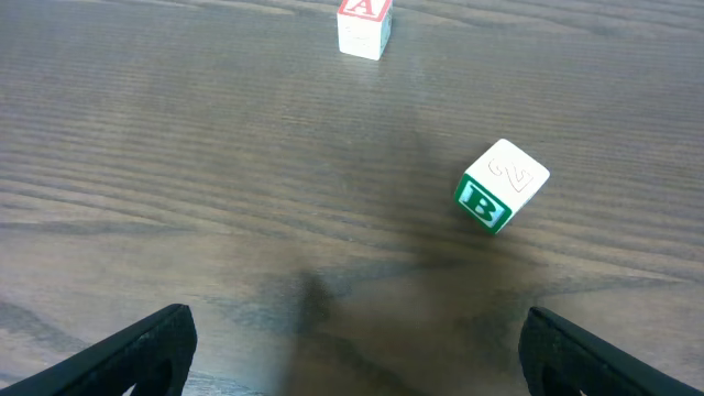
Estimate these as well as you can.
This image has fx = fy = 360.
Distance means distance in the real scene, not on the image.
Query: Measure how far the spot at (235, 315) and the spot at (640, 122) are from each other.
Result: 0.264 m
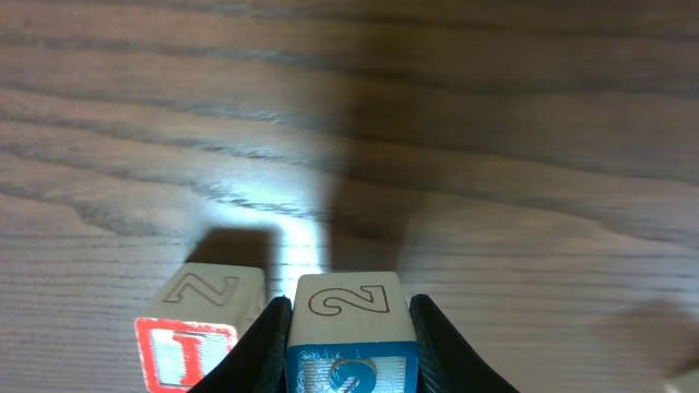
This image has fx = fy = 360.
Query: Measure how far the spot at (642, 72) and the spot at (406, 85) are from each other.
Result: 0.067 m
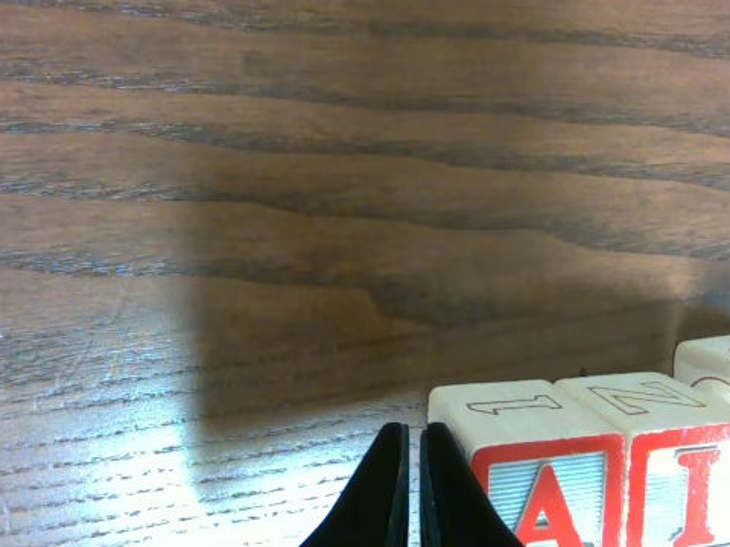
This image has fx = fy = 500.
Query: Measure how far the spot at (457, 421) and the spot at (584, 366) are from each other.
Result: 0.042 m
